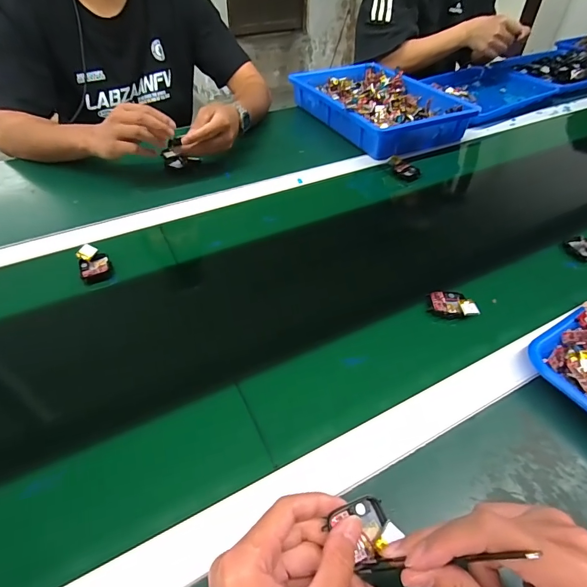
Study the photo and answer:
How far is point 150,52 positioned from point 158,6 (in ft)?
0.279

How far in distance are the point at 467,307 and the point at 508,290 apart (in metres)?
0.083

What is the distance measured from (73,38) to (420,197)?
1.105 m

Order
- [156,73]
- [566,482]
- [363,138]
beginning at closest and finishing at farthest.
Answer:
[566,482], [363,138], [156,73]

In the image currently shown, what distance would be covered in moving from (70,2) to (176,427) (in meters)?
0.820

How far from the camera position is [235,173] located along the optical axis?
0.678 meters

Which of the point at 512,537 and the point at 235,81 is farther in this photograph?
the point at 235,81

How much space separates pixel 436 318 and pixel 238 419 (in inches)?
10.20

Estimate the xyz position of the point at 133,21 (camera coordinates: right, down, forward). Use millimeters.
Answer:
(-324, -550, 763)

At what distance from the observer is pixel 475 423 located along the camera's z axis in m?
0.352

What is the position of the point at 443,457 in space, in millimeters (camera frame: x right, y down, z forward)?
(133, 144, 333)

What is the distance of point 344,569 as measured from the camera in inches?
9.09

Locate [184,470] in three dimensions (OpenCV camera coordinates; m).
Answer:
(-0.104, 0.168, 0.358)

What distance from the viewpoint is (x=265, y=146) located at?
0.748 m

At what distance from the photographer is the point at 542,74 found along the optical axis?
997 millimetres

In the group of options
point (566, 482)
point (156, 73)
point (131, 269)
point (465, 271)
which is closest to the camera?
point (566, 482)

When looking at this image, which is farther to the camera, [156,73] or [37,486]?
[156,73]

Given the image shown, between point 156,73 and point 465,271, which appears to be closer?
point 156,73

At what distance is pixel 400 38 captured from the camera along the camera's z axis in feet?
3.137

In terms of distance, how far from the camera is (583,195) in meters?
1.442

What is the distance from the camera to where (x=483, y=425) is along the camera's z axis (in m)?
0.351

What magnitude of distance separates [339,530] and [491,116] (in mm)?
917

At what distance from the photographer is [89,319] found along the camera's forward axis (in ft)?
2.469
